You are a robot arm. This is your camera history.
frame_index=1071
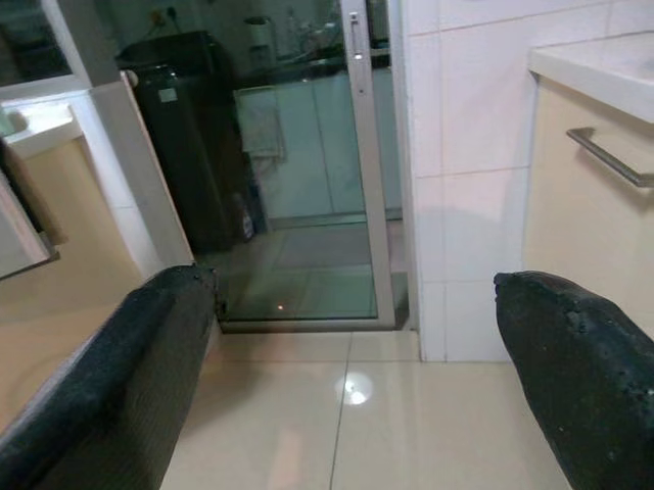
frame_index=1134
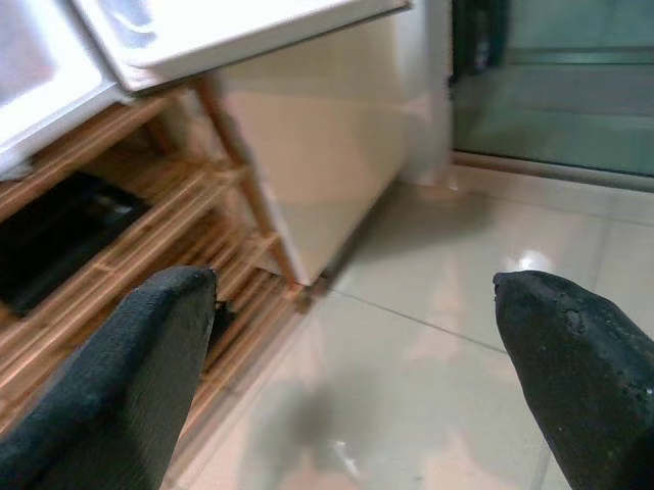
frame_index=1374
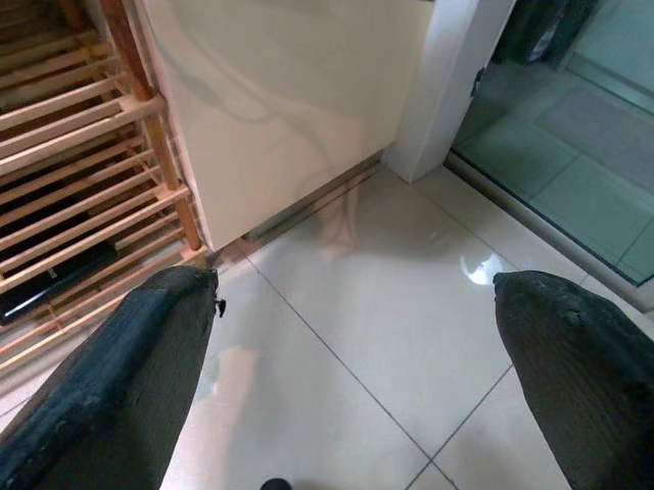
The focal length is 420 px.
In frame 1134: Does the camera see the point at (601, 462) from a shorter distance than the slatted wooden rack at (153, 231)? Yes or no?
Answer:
Yes
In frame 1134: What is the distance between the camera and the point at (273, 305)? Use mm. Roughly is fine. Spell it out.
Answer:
Nine hundred ninety-six millimetres
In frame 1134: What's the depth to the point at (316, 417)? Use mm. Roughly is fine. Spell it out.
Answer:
Eight hundred fifty-four millimetres
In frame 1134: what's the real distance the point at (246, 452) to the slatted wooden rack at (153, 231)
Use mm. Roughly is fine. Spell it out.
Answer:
Four hundred eighty-four millimetres
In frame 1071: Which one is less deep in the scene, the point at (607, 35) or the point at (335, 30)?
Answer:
The point at (607, 35)
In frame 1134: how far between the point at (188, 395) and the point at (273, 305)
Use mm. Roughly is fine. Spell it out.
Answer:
Nine hundred twenty-four millimetres
